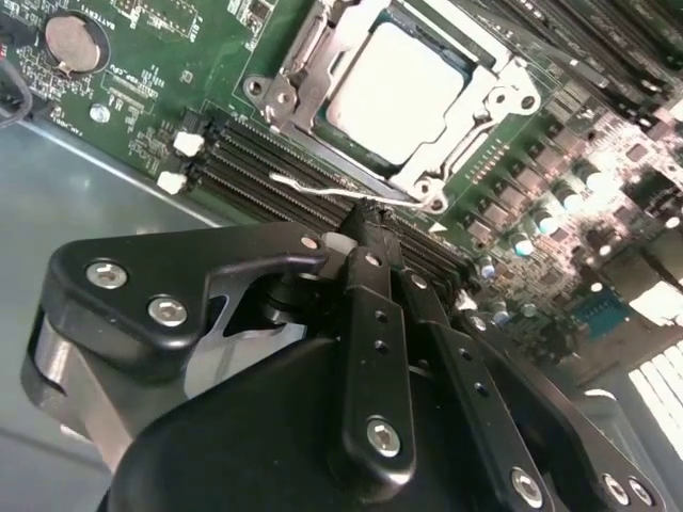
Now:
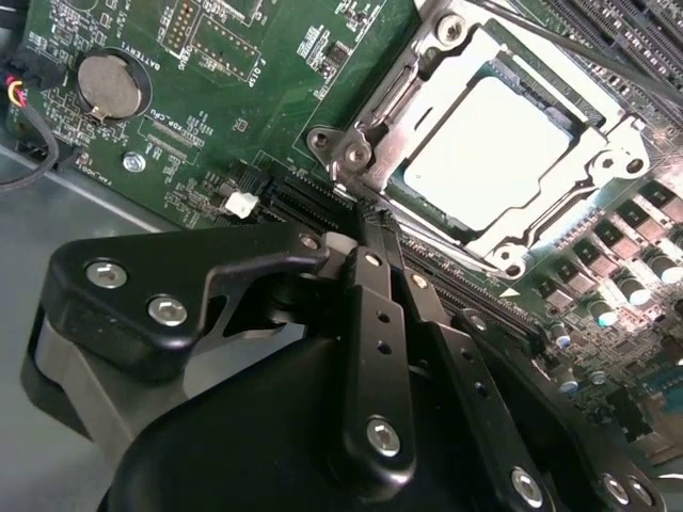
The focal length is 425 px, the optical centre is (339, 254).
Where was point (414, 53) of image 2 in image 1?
[322, 5]
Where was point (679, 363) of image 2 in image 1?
[592, 288]
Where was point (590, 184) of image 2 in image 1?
[490, 119]
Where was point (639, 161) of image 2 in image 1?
[532, 98]
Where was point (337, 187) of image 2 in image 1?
[272, 129]
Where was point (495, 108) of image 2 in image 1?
[395, 50]
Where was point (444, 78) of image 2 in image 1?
[349, 25]
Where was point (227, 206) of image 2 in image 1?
[176, 145]
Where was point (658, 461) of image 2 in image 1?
[582, 381]
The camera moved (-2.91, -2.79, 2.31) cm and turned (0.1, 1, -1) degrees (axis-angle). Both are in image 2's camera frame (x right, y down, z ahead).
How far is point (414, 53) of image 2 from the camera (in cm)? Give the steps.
In image 1: (322, 5)
Lens distortion: small
Without the rotation = (322, 5) rotated by (-0.1, -1, 1) degrees = (319, 5)
Disparity in x = 319 − 414 = -95 px
Pixels from centre = 319 − 339 = -20 px
Depth = (focal length × move right − pixels from centre × move ahead) ÷ disparity = (425 × (-2.91) − (-20) × 2.31) ÷ (-95) = (-1236.75 − (-46.2)) ÷ (-95) = -1190.55 ÷ (-95) = 12.5 cm
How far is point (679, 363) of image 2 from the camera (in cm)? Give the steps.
In image 1: (592, 288)
Lens distortion: small
Without the rotation = (592, 288) rotated by (-0.1, -1, 1) degrees = (581, 293)
Disparity in x = 581 − 679 = -98 px
Pixels from centre = 581 − 339 = 242 px
Depth = (focal length × move right − pixels from centre × move ahead) ÷ disparity = (425 × (-2.91) − 242 × 2.31) ÷ (-98) = (-1236.75 − 559.02) ÷ (-98) = -1795.77 ÷ (-98) = 18.3 cm
